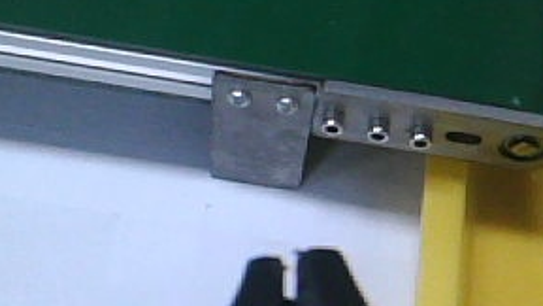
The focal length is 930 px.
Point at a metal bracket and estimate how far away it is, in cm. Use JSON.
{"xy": [263, 114], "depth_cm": 30.2}
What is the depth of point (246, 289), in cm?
10.3
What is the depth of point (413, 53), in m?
0.297
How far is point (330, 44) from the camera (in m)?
0.297
